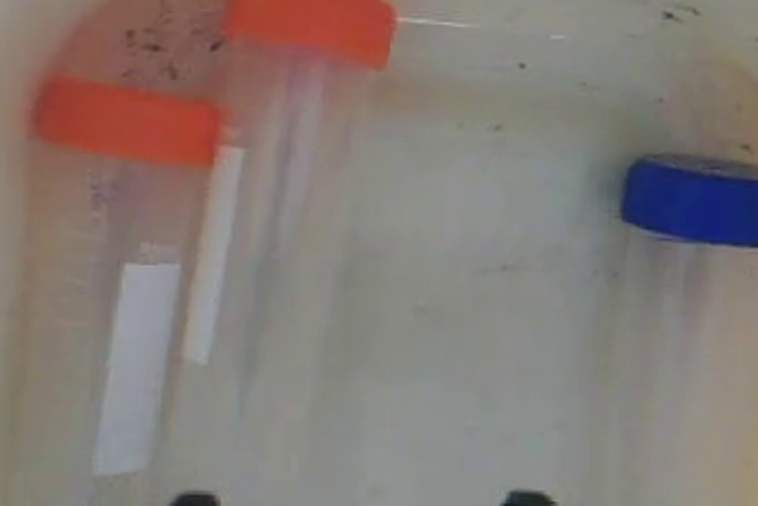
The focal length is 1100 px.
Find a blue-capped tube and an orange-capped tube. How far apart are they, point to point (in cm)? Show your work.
Blue-capped tube: at (714, 199), depth ~ 21.7 cm
Orange-capped tube: at (125, 117), depth ~ 21.4 cm
Offset across the image ~ 11.6 cm
Depth offset = 21.7 - 21.4 = 0.3 cm
Total distance = sqrt(offset across the image**2 + depth offset**2) = sqrt(11.6**2 + 0.3**2) = 11.6 cm
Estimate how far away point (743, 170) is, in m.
0.228
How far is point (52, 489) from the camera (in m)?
0.241
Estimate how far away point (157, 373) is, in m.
0.241
